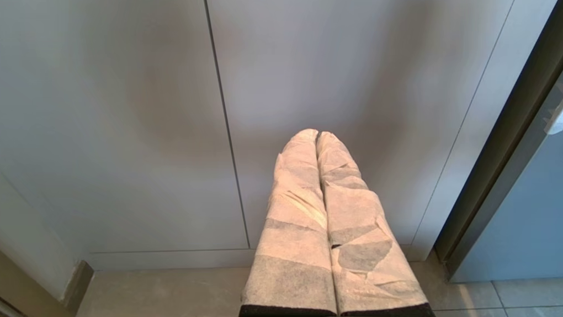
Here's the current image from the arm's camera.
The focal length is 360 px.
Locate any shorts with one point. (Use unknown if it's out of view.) unknown
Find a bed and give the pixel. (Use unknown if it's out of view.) unknown
